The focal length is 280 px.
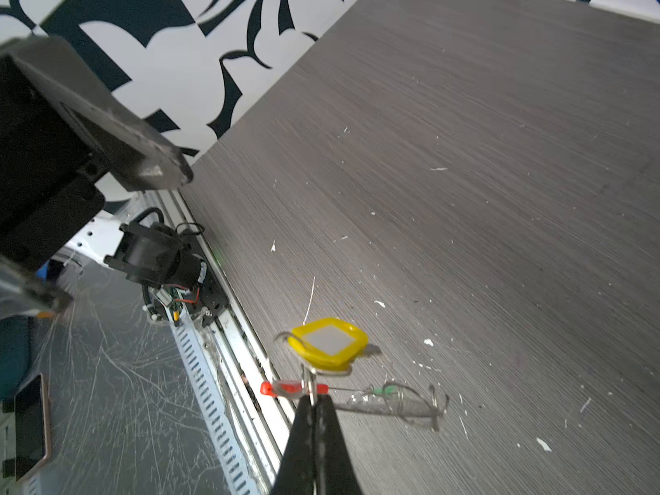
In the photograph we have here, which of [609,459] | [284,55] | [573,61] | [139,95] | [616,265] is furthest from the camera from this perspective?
[284,55]

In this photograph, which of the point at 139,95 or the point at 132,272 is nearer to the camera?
the point at 132,272

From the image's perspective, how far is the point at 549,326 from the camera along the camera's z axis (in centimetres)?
32.7

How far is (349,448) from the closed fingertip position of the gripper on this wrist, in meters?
0.31

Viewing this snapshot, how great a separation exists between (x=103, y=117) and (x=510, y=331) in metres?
0.40

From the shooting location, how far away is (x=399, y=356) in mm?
361

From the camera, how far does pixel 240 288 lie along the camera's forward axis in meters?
0.47

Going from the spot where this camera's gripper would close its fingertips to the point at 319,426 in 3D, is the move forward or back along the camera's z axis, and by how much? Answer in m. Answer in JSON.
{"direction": "back", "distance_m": 0.018}

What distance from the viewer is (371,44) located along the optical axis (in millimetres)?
581

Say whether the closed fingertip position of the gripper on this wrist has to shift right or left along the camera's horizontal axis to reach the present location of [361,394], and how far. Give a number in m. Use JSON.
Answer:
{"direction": "right", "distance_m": 0.046}

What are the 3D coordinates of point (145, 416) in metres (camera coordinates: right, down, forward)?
(-0.302, 0.259, 0.434)

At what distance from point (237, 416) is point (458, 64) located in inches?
25.34

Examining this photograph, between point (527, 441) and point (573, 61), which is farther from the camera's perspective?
point (573, 61)

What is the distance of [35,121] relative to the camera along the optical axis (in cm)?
12.3

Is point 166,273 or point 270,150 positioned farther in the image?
point 270,150

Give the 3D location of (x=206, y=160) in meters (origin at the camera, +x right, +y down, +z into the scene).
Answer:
(-0.286, -0.186, 0.620)

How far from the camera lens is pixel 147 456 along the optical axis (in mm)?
410

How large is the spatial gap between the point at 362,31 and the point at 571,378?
0.66 m

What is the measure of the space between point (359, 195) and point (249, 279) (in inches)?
9.07

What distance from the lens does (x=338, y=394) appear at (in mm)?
366

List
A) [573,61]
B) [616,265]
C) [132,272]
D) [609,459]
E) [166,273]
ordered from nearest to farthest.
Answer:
[609,459] → [616,265] → [132,272] → [166,273] → [573,61]

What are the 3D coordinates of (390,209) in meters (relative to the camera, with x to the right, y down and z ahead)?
(0.092, -0.055, 0.438)

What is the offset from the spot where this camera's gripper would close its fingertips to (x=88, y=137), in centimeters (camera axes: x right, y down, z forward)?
(-11.5, -10.3, 3.9)

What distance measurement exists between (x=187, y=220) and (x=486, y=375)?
56.9cm

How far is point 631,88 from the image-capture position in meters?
0.39

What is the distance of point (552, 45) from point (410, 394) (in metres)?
0.54

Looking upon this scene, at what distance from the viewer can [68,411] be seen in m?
0.48
